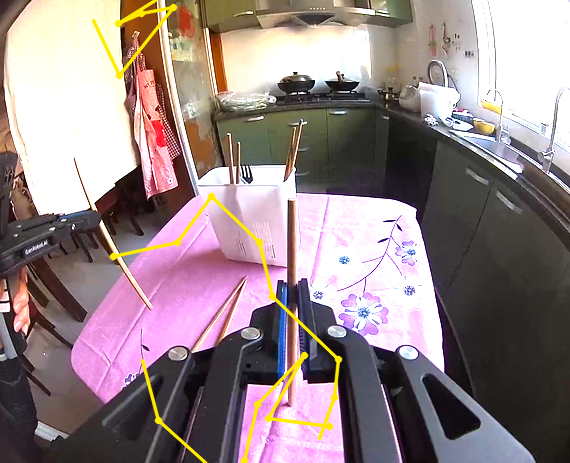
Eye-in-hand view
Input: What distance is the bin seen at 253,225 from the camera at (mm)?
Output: 344 millimetres
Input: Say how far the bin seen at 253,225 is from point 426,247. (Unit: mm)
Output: 1106 millimetres
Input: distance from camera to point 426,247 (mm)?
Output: 1084 millimetres
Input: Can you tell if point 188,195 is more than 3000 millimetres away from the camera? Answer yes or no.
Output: No
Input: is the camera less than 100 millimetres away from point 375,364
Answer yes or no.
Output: Yes
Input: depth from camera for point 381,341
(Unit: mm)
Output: 259 millimetres
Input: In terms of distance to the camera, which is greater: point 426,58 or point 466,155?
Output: Point 426,58
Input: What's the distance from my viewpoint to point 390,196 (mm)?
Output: 1580 millimetres
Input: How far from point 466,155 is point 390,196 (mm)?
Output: 941 millimetres
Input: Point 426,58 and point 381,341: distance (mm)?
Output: 2120 millimetres
